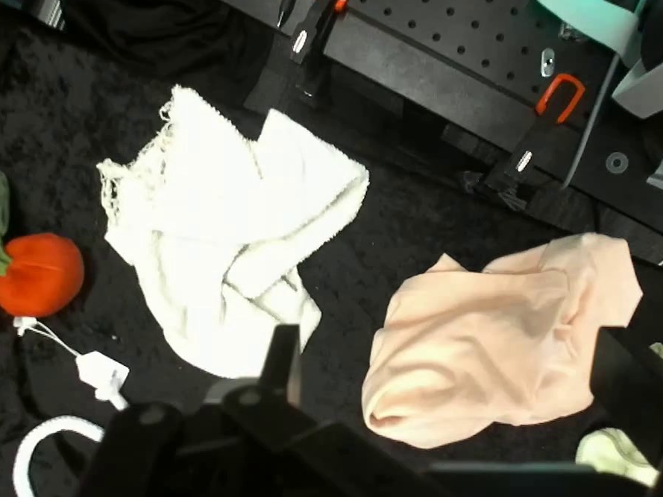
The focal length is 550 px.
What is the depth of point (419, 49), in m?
0.52
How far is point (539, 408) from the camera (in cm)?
48.6
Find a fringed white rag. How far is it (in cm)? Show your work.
Location: (224, 222)
Edge pixels: (170, 347), (246, 137)
Size in the image = √((246 - 170)² + (347 - 137)²) = 223 px
True size ≈ 21.3 cm
Distance from the camera = focal length × true size / size in the image = 550 × 21.3 / 223 = 52.5 cm
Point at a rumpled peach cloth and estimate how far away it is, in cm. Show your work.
Location: (477, 348)
Edge pixels: (369, 367), (637, 306)
Size in the image = √((637 - 369)² + (367 - 306)²) = 275 px
True size ≈ 25.3 cm
Distance from the camera = focal length × true size / size in the image = 550 × 25.3 / 275 = 50.6 cm
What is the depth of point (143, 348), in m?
0.56
